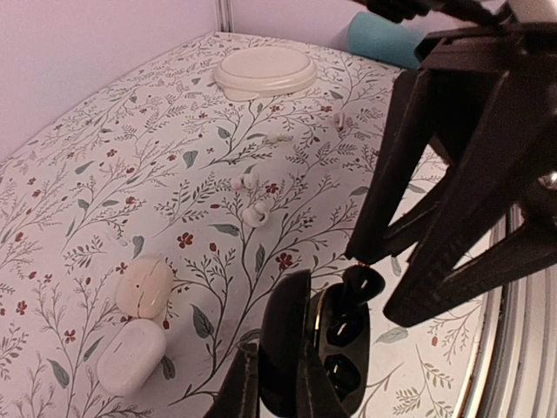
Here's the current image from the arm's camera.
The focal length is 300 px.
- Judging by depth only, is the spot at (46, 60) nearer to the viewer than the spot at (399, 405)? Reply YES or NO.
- NO
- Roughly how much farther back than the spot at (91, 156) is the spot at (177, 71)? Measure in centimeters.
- about 16.5 cm
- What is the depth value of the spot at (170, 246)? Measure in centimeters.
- about 26.7 cm
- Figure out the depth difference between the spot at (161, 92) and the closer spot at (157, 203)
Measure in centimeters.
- about 17.0 cm
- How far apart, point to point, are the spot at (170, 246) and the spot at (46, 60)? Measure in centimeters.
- about 45.6 cm
